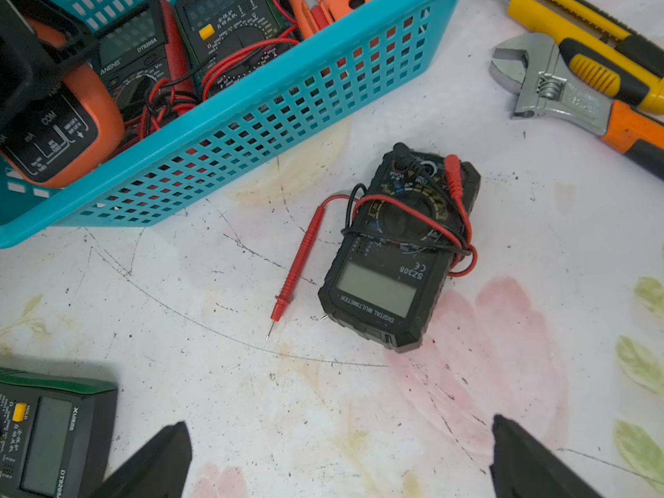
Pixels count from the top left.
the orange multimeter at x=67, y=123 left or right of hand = left
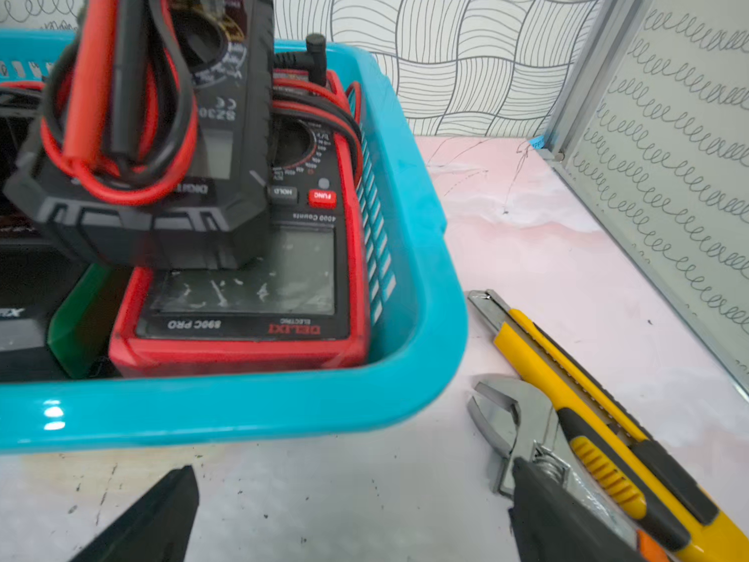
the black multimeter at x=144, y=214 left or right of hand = left
